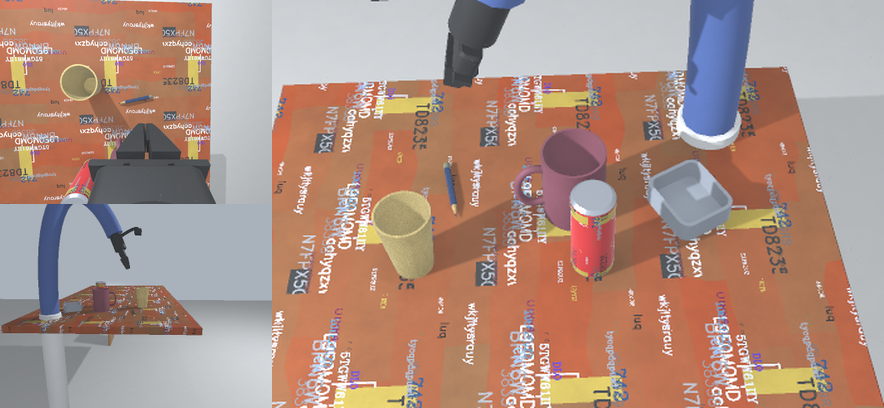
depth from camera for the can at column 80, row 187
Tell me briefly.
About 24.5cm from the camera.

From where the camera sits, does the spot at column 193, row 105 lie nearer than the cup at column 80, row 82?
No

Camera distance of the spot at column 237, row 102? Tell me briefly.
123.9cm, roughly.

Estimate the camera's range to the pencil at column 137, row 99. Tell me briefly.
I'd estimate 35.0cm.

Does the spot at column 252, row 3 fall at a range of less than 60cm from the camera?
No

